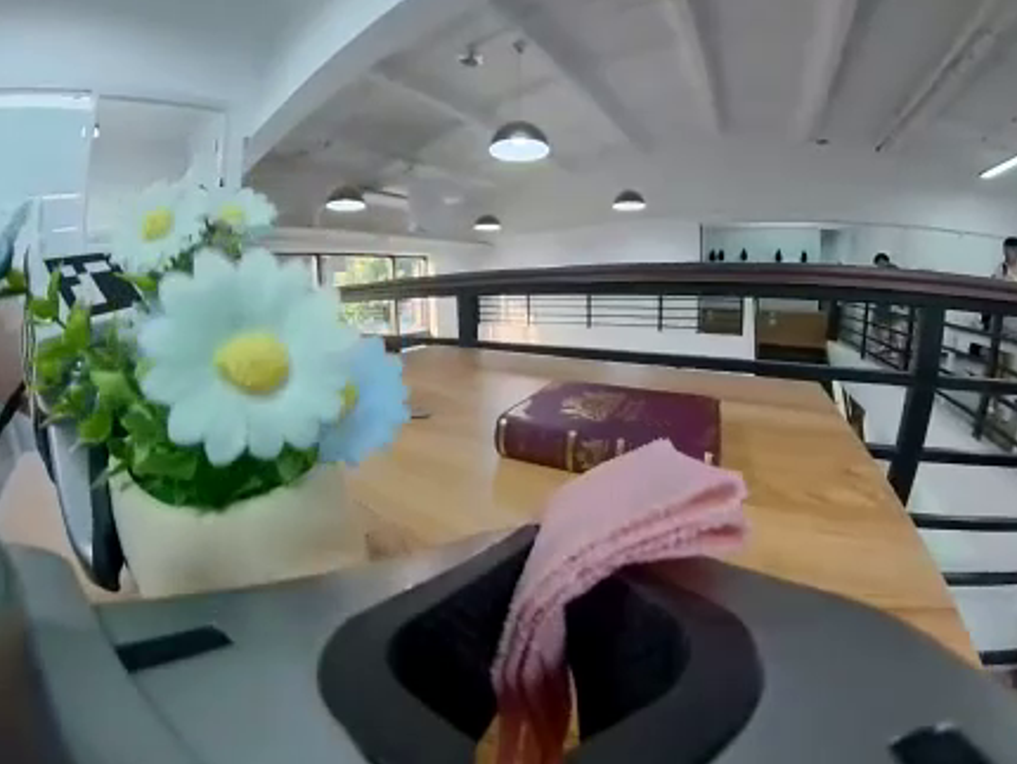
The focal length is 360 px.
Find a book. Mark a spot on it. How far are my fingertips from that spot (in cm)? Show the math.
Where the fingertips would meet: pixel (534, 525), depth ≈ 10.7 cm
Book: pixel (606, 424), depth ≈ 34.6 cm
Ahead = object depth - fingertip depth = 34.6 - 10.7 = 23.9 cm
Right of the fingertips ≈ 5.5 cm
Down from the fingertips ≈ 1.3 cm
Distance = sqrt(ahead^2 + right^2 + down^2) = sqrt(23.9^2 + 5.5^2 + 1.3^2) = 24.6 cm
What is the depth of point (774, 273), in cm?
68.8
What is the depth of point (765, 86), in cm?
333.8
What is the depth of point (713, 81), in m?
3.463
